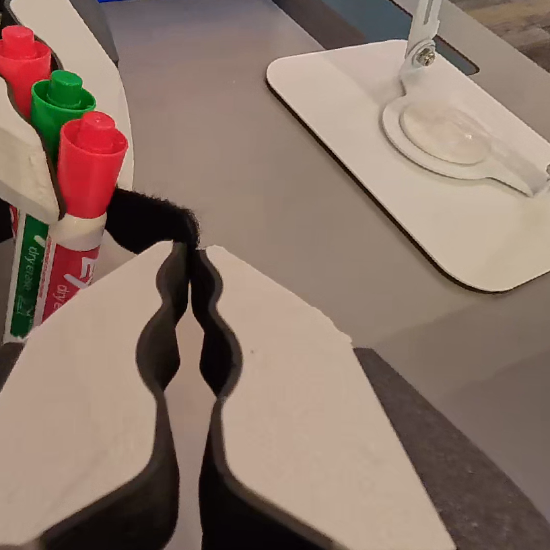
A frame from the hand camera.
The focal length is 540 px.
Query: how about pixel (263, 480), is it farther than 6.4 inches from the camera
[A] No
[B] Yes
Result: A
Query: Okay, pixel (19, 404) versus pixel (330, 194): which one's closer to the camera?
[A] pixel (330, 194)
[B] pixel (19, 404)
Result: B
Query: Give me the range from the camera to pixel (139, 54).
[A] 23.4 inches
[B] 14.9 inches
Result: B
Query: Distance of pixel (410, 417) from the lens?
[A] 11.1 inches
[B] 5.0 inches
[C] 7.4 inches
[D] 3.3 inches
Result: D
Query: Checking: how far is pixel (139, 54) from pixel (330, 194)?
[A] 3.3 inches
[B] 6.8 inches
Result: B
